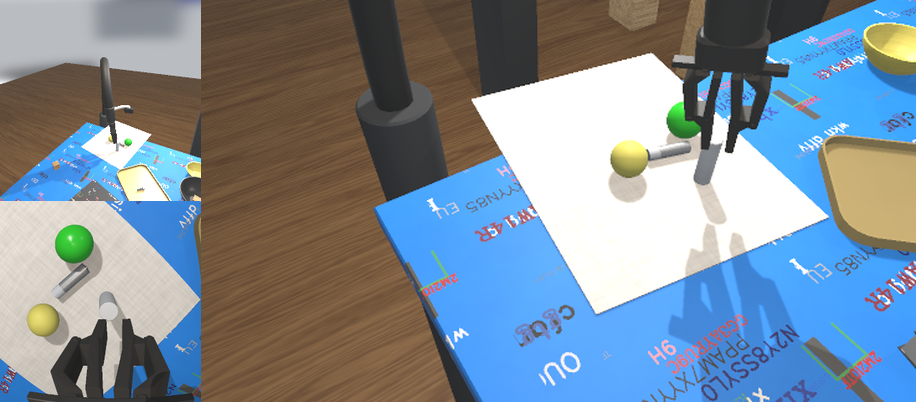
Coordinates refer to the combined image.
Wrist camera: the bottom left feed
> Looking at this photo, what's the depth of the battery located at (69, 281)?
0.214 m
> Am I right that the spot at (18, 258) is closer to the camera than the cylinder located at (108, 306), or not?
No
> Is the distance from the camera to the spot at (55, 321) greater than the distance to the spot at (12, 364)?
No
